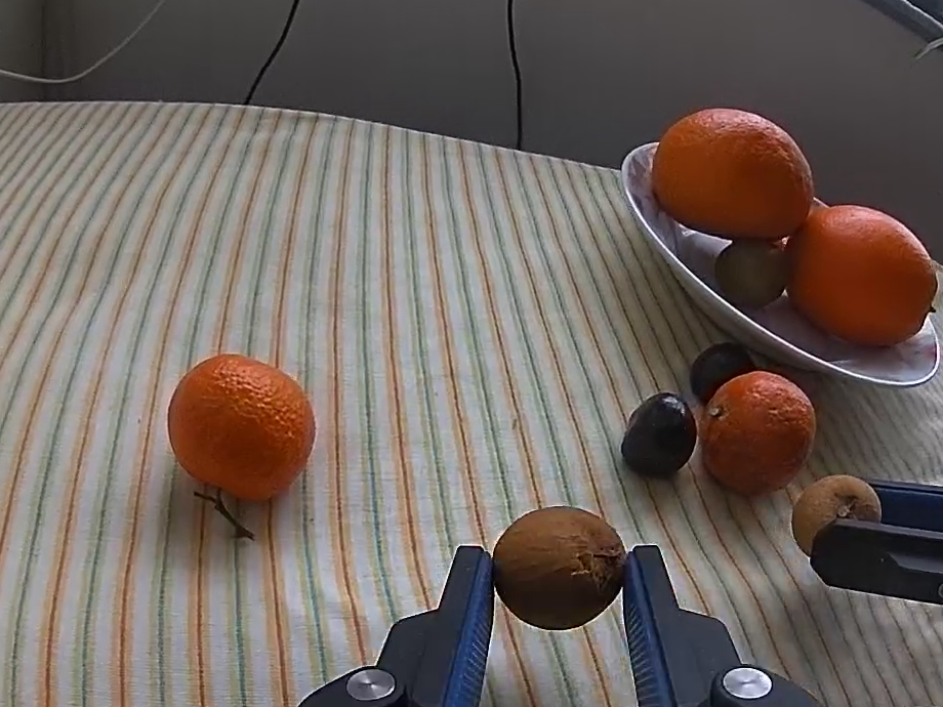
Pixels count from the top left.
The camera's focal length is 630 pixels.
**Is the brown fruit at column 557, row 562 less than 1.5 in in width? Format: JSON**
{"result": true}

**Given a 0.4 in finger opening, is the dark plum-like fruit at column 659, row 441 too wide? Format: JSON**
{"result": true}

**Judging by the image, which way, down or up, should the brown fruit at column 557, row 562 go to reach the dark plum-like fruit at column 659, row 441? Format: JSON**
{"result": "up"}

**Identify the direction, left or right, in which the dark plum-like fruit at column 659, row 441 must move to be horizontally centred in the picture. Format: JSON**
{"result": "left"}

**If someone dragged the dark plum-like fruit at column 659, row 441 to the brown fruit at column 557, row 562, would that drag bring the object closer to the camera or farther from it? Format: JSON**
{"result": "closer"}

